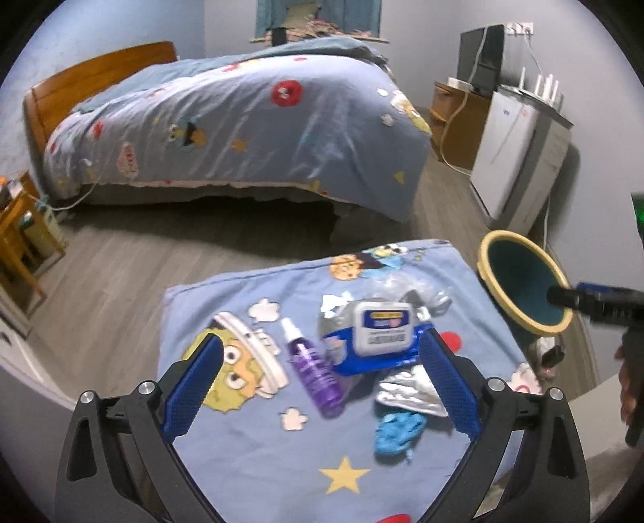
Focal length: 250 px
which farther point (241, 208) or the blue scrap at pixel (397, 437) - point (241, 208)
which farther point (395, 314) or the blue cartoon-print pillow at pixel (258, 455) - point (395, 314)
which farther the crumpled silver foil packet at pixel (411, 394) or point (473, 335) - point (473, 335)
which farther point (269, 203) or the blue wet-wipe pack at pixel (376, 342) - point (269, 203)
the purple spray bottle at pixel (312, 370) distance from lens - 26.6 centimeters
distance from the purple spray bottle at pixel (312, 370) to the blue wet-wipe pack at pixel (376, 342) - 8.1 centimeters
